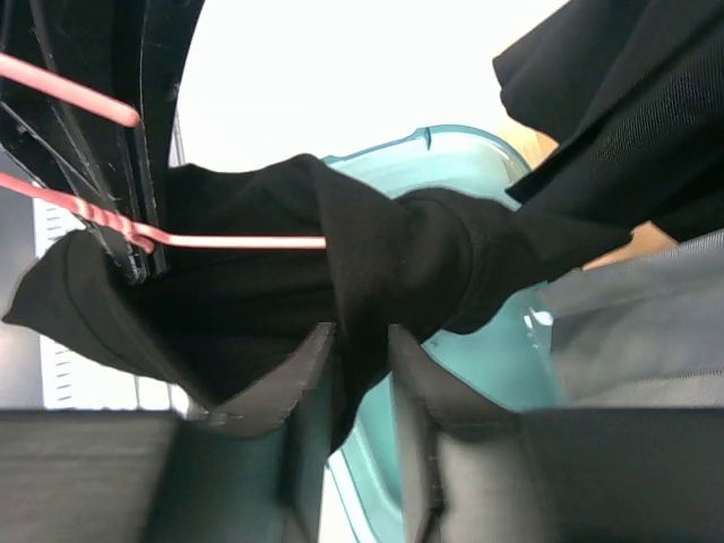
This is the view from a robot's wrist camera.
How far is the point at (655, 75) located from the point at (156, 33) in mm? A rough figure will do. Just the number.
193

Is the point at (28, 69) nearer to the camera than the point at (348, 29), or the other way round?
point at (28, 69)

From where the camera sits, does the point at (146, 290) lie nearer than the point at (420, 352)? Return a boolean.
false

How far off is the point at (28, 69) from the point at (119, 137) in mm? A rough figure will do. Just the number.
30

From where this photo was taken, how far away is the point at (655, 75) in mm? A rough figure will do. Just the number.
180

